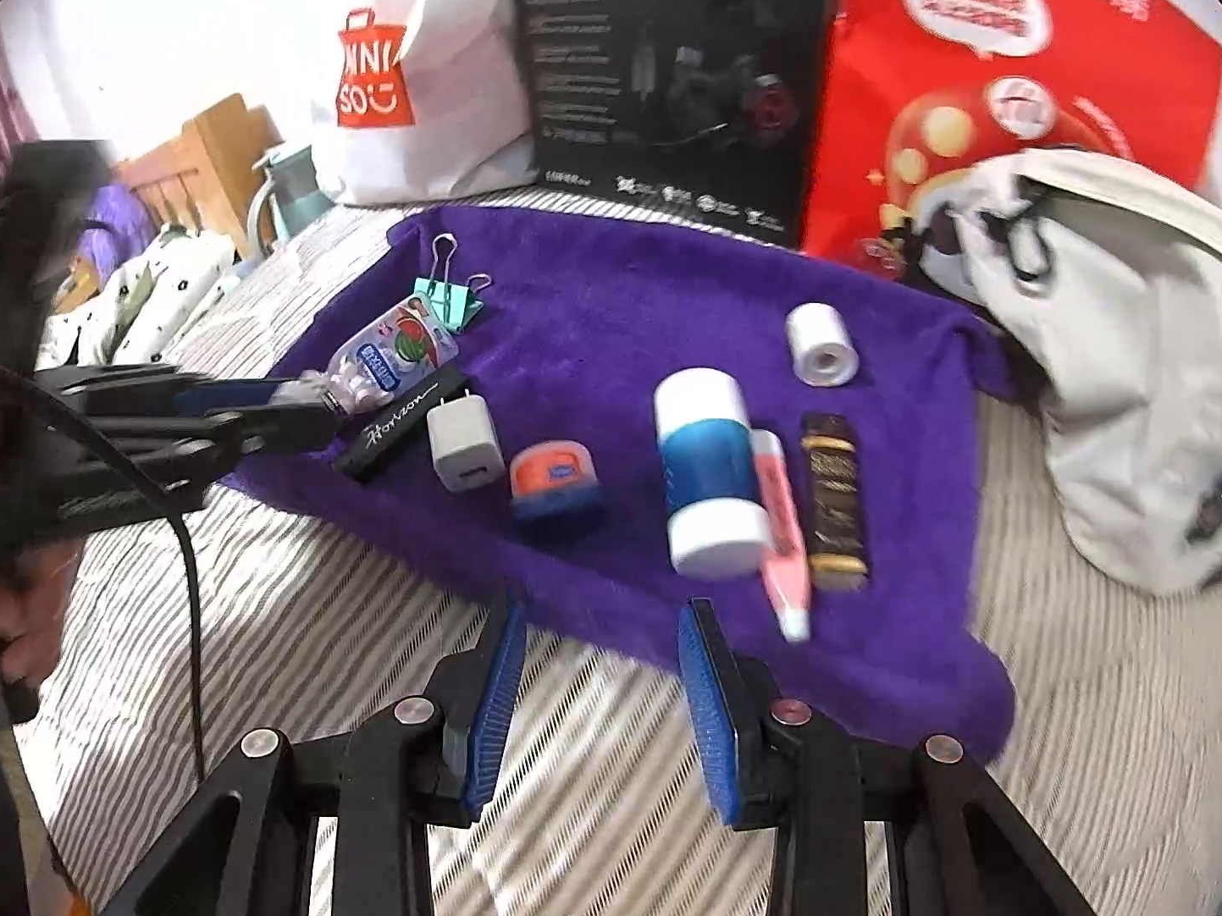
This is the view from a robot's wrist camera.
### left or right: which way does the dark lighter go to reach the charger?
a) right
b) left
b

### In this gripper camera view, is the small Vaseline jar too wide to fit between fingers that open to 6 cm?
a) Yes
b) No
b

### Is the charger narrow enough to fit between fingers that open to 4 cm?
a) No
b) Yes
b

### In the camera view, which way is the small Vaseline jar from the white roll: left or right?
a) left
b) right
a

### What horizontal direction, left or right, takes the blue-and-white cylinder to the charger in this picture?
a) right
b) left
b

